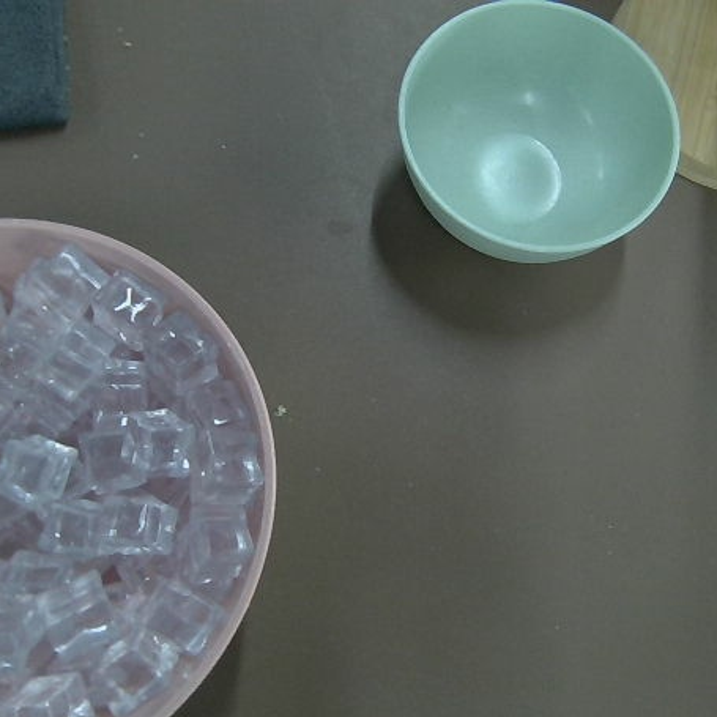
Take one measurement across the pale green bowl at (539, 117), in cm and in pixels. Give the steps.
True size ≈ 13.2 cm
Edge pixels: (401, 130), (678, 130)
Size in the image = 678 - 401 = 277 px
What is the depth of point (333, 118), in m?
0.40
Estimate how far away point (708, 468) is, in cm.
36.7
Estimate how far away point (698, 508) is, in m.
0.36
